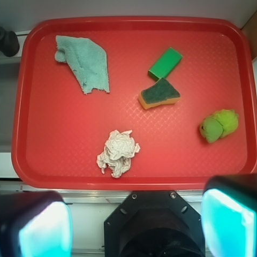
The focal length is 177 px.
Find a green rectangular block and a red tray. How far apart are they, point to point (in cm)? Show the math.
Green rectangular block: at (166, 62), depth ≈ 30.7 cm
Red tray: at (35, 101), depth ≈ 30.0 cm
Difference across the image ≈ 23.8 cm
Depth difference = 30.7 - 30.0 = 0.7 cm
Total distance = √(difference across the image² + depth difference²) = √(23.8² + 0.7²) = 23.8 cm
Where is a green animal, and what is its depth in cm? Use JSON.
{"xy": [219, 124], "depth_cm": 28.2}
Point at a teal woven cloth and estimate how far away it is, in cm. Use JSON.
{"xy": [85, 61], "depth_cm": 30.5}
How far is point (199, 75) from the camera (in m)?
0.318
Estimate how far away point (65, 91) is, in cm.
30.3
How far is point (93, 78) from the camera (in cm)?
30.3
